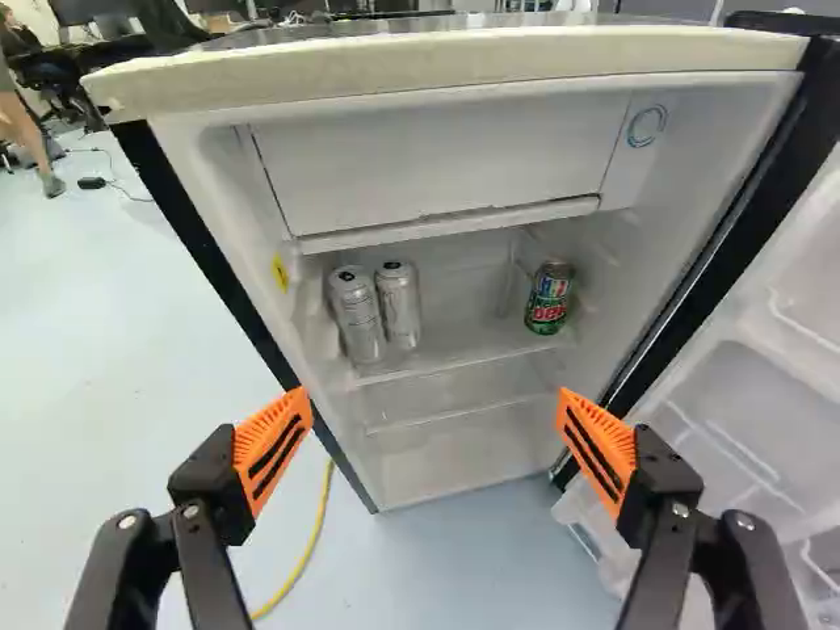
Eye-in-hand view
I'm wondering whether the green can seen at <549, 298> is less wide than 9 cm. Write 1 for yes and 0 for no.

1

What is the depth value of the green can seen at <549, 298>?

47.9 cm

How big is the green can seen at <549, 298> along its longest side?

12.6 cm

